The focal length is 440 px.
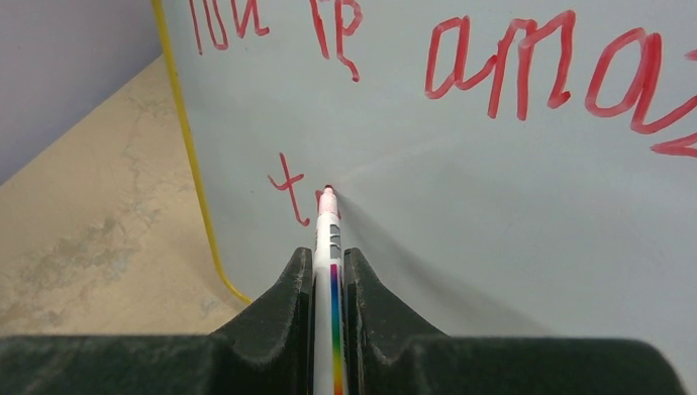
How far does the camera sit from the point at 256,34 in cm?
19.9

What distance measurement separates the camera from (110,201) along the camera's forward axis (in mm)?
445

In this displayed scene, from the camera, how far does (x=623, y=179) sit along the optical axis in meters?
0.14

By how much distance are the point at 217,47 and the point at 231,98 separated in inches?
1.00

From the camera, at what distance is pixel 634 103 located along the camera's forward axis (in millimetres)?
131

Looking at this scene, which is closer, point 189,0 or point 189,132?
point 189,0

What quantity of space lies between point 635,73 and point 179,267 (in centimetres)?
35.2

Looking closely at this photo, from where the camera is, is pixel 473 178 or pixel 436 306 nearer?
pixel 473 178

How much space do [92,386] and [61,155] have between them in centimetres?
57.9

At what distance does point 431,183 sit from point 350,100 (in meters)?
0.05

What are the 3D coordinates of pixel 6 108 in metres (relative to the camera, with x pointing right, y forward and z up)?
(-0.397, 0.494, 0.103)

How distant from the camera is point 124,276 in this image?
38.4cm

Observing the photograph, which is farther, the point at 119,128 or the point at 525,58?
the point at 119,128

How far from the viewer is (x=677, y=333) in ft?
0.51

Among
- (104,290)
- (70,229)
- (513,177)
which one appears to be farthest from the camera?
(70,229)

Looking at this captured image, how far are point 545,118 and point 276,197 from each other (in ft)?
0.48

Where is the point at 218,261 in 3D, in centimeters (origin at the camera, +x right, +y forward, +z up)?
(-9.4, 31.3, -4.6)

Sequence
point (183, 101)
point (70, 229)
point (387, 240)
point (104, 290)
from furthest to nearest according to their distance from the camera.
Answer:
point (70, 229) → point (104, 290) → point (183, 101) → point (387, 240)

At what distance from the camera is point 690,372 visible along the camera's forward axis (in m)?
0.16

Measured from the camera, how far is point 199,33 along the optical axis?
0.22m

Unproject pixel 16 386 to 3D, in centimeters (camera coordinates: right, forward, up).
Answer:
(-2.5, 3.1, -1.4)

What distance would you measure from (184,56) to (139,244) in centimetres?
23.2

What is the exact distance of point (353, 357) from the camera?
0.345ft
